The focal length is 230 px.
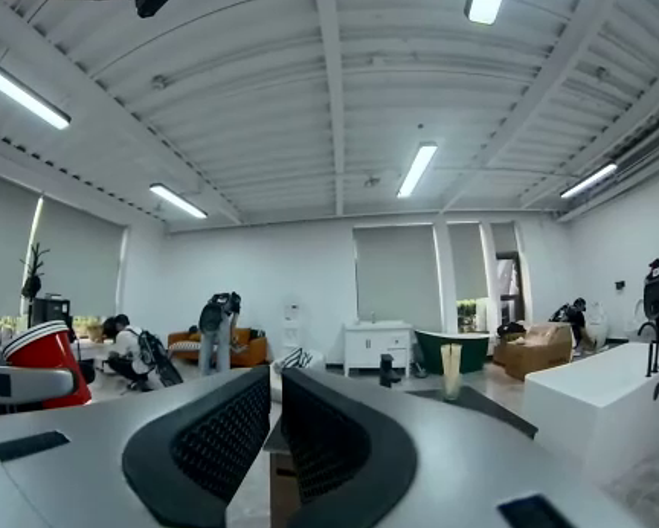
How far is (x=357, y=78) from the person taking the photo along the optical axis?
1594 mm

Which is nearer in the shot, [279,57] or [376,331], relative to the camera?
[279,57]

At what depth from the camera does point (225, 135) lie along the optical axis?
203.0cm

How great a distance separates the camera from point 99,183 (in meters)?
2.31

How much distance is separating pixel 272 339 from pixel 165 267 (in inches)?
108.16

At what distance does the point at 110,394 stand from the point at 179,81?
10.838ft

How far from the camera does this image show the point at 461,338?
3265mm

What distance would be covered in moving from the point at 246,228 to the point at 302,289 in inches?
63.98

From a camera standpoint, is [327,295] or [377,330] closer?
[377,330]

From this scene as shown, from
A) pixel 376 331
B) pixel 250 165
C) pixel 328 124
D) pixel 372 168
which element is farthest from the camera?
pixel 376 331

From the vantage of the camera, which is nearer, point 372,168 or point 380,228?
point 372,168

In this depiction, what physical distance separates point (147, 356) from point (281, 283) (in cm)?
245.7

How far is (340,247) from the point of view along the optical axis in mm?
4204

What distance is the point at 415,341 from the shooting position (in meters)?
3.76

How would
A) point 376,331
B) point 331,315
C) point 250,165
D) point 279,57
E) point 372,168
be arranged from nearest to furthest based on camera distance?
point 279,57 < point 250,165 < point 372,168 < point 376,331 < point 331,315

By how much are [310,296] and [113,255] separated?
373.1cm

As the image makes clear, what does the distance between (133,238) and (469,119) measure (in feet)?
17.83

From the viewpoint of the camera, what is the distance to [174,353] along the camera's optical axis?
333.4cm

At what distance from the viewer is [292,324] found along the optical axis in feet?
12.20

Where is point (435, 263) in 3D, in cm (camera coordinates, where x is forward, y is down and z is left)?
(425.2, -0.6, -197.0)

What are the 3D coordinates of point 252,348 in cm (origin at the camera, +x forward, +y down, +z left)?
(335.2, 134.2, 116.2)

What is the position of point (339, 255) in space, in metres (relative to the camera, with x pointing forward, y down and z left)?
(4.178, -0.149, -0.181)

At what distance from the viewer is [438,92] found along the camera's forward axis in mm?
1755
